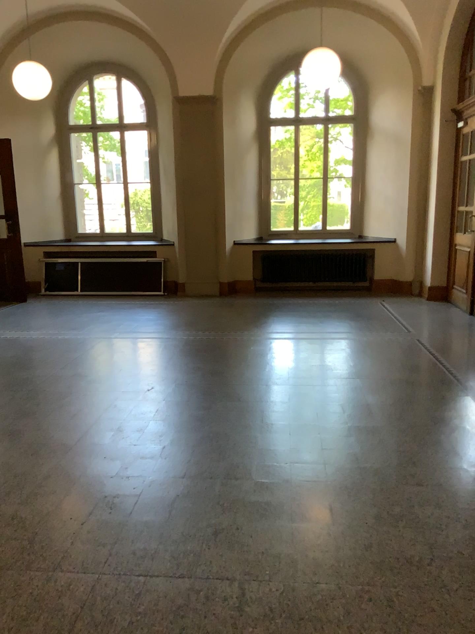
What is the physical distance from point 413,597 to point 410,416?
182 centimetres

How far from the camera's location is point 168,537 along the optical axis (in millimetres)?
2416

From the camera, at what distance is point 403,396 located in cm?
410

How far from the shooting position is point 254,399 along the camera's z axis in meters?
4.16

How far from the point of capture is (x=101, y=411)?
12.9ft

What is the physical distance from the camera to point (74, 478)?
2957 millimetres

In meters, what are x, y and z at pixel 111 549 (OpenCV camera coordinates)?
(-0.56, 1.06, 2.33)

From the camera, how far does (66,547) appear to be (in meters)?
2.35

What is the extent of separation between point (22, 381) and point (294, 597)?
3385 mm

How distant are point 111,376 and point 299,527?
2.73 meters

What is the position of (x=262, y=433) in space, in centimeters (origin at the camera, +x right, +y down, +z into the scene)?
(17, 83, 351)

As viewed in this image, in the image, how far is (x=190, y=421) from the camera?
3740 millimetres

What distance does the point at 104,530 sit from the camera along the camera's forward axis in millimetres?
2475

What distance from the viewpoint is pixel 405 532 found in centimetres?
240

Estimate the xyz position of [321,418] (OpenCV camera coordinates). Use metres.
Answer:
(0.61, 0.77, 3.73)

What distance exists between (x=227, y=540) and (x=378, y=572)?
0.67 m

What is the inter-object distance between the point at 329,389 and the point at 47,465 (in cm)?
225
